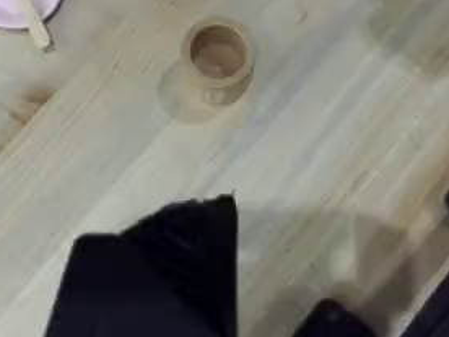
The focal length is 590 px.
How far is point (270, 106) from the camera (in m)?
0.516
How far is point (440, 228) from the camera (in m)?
0.510
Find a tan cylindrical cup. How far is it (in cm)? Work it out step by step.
Pixel: (215, 49)
Endpoints: (204, 20), (234, 99)
Apparent size = √((234 - 204)² + (99 - 20)²) = 85 px
Actual size ≈ 6.7 cm
Depth = focal length · actual size / apparent size = 590 · 6.7 / 85 = 46.5 cm
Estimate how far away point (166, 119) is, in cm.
51.0
